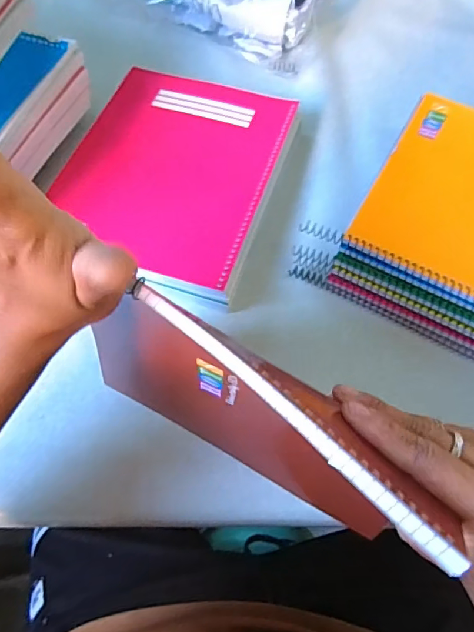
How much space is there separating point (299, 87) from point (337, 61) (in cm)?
7.2

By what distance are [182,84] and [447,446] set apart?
47.2 cm

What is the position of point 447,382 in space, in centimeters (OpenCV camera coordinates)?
(18.4, 5.7, 40.6)

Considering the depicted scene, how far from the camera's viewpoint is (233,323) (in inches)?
16.59

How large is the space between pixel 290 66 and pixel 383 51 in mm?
132

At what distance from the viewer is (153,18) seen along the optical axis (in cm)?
62.4

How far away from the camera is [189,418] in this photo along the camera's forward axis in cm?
38.0

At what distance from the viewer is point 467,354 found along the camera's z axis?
1.335ft

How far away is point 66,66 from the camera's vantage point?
17.01 inches

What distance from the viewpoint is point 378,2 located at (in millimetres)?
634

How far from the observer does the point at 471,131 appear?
0.435 metres

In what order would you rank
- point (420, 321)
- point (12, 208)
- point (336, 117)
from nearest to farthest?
point (12, 208) < point (420, 321) < point (336, 117)

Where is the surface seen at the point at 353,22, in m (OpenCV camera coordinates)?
(0.157, -0.396, 0.616)

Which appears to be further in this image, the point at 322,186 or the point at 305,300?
the point at 322,186

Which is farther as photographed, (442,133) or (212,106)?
(212,106)

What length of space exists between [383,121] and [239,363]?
0.449 meters

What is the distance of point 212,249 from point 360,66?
34.0 cm

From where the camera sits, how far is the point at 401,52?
601mm

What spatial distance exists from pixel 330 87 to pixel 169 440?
45.2cm

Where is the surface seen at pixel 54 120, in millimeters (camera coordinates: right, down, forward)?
(-171, -185, 435)

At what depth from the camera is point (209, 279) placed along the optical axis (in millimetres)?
432

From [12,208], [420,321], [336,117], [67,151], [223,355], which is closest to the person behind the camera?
[12,208]

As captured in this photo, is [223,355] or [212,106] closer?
[223,355]
